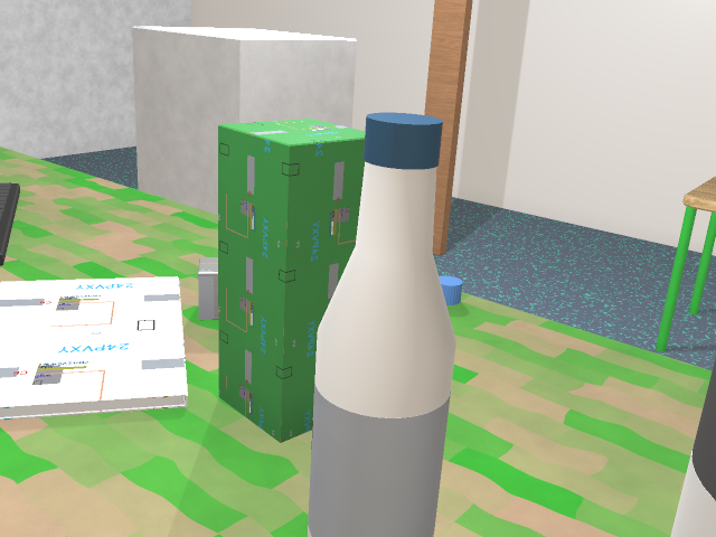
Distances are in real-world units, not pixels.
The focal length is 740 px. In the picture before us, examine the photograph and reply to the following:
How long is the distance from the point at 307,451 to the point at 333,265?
121 mm

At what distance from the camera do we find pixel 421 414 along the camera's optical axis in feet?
1.00

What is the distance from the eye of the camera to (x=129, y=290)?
68.6 cm

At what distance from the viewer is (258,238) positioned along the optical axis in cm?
45.6

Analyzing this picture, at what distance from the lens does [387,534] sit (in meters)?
0.32

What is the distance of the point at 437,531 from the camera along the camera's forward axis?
1.346 feet

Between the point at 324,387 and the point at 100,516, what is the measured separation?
180mm

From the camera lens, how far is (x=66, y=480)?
0.43 meters

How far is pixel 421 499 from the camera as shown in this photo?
1.055 feet

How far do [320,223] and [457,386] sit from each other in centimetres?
19.6

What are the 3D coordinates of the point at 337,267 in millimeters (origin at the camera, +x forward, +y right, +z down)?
(470, -13, 0)

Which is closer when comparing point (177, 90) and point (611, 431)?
point (611, 431)

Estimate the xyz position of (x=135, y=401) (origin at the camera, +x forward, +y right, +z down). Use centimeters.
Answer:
(50.9, -15.2, 9.1)

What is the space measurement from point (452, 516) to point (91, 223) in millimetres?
643

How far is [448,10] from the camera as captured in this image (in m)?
2.59

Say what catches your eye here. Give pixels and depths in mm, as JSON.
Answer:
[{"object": "cap", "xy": [451, 289], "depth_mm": 719}, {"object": "box", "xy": [281, 260], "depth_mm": 443}, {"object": "bottle", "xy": [385, 350], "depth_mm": 292}, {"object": "book", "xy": [91, 347], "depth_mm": 573}]

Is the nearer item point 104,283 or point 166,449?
point 166,449

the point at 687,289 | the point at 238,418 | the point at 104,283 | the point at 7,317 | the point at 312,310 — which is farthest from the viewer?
the point at 687,289
